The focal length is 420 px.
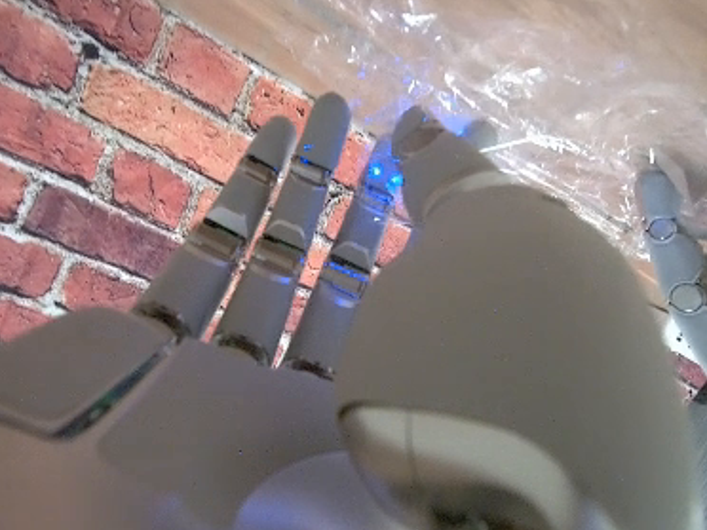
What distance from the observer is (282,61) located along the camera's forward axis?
420 millimetres

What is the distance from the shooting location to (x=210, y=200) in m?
0.495

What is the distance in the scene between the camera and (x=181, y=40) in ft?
1.476

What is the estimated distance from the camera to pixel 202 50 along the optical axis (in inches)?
18.05

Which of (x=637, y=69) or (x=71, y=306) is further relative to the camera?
(x=71, y=306)

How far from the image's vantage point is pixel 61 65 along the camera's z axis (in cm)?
42.1

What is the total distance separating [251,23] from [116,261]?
29.8 centimetres

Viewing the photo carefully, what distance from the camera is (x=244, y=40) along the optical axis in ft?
1.348

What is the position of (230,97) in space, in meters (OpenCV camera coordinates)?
(-0.140, -0.175, 0.479)

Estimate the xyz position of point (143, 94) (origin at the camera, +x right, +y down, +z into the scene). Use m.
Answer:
(-0.226, -0.169, 0.450)

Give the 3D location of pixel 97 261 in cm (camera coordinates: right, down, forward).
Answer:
(-29.6, -0.4, 48.0)

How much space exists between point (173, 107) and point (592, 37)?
431mm

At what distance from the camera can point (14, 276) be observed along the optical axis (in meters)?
0.457

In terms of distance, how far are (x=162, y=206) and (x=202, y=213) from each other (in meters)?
0.044

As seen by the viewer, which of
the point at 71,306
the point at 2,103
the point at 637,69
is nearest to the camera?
the point at 637,69

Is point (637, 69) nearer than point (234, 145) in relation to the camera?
Yes

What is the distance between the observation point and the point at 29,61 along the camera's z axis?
1.352ft

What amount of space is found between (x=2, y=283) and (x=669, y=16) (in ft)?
1.930

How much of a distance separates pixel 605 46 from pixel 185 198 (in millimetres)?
443

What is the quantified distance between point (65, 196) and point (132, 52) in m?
0.160

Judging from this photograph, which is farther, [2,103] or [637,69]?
[2,103]

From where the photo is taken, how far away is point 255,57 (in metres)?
0.461

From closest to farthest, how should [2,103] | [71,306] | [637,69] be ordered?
[637,69], [2,103], [71,306]
